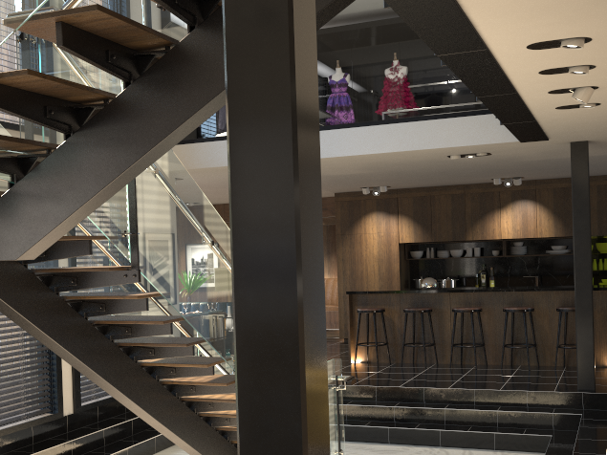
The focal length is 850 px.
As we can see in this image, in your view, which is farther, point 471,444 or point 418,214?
point 418,214

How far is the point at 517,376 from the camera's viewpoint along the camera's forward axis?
1054 centimetres

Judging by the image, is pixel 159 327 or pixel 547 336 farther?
pixel 547 336

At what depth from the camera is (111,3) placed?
3998 millimetres

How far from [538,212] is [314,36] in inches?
503

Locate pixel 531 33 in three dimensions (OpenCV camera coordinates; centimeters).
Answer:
(121, -103, 469)

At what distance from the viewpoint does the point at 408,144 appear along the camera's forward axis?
9.63 meters

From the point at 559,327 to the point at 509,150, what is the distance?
2533 mm

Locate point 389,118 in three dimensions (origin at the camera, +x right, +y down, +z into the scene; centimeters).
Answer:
(289, -370, 2931)

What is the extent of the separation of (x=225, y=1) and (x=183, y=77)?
44.9 inches

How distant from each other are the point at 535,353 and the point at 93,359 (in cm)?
750

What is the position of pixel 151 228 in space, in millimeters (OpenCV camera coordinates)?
(-918, 8, 5074)

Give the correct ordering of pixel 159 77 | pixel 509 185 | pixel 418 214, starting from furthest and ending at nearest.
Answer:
pixel 418 214 > pixel 509 185 > pixel 159 77

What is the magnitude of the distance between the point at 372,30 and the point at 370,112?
3.15 m

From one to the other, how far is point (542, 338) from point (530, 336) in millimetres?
158

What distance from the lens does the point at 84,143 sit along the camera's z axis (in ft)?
10.8

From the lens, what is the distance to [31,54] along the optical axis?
4.16 metres

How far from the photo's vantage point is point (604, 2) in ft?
13.7

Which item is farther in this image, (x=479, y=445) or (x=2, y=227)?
(x=479, y=445)

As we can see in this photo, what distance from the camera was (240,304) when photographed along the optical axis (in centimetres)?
200

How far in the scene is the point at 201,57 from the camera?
3.12m

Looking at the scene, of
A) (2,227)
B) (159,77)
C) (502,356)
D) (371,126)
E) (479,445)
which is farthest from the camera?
(502,356)

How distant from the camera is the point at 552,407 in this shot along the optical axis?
9316mm
